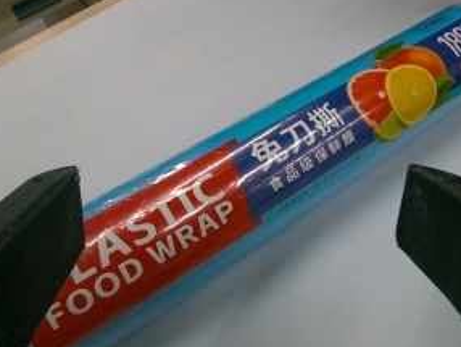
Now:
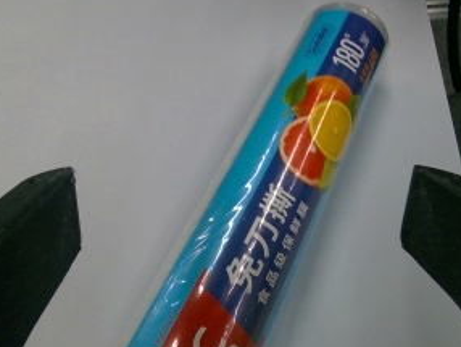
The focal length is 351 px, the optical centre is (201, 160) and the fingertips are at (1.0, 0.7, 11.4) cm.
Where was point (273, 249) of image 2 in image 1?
[303, 150]
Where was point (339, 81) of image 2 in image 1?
[435, 56]
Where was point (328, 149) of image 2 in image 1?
[398, 103]
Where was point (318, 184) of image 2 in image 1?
[374, 127]
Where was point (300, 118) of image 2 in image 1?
[380, 69]
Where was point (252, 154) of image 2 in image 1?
[320, 82]
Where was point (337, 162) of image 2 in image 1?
[406, 125]
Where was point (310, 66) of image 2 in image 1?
[410, 38]
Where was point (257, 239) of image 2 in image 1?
[291, 135]
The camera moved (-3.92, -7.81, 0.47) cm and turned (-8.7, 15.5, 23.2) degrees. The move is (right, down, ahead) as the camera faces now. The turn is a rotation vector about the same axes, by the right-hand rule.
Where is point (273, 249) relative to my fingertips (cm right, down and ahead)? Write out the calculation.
Match in image 1: (303, 150)
Lens distortion: small
Without the rotation = (303, 150) rotated by (8.7, -15.5, -23.2) degrees = (186, 78)
Disparity in y = 78 − 249 = -171 px
Pixels from centre = 78 − 160 = -82 px
Depth = (focal length × move down − pixels from centre × move ahead) / disparity = (351 × (-7.81) − (-82) × 0.47) / (-171) = (-2741.31 − (-38.54)) / (-171) = -2702.77 / (-171) = 15.8 cm
Right of the camera = (x − centre x) × depth / focal length = (273 − 201) × 15.8 / 351 = 3.2 cm
Down from the camera = (y − centre y) × depth / focal length = (249 − 160) × 15.8 / 351 = 4.0 cm
From the fingertips = (right, down, depth) − fingertips = (3.2, 4.0, 15.8) − (1.0, 0.7, 11.4) = (2.2, 3.3, 4.4) cm
Is that point where the fingertips would close? no
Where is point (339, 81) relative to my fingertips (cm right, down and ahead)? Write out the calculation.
Match in image 1: (435, 56)
Lens distortion: small
Without the rotation = (435, 56) rotated by (8.7, -15.5, -23.2) degrees = (265, -52)
Disparity in y = -52 − 81 = -133 px
Pixels from centre = -52 − 160 = -212 px
Depth = (focal length × move down − pixels from centre × move ahead) / disparity = (351 × (-7.81) − (-212) × 0.47) / (-133) = (-2741.31 − (-99.64)) / (-133) = -2641.67 / (-133) = 19.9 cm
Right of the camera = (x − centre x) × depth / focal length = (339 − 201) × 19.9 / 351 = 7.8 cm
Down from the camera = (y − centre y) × depth / focal length = (81 − 160) × 19.9 / 351 = -4.5 cm
From the fingertips = (right, down, depth) − fingertips = (7.8, -4.5, 19.9) − (1.0, 0.7, 11.4) = (6.8, -5.2, 8.5) cm
Is that point where the fingertips would close? no
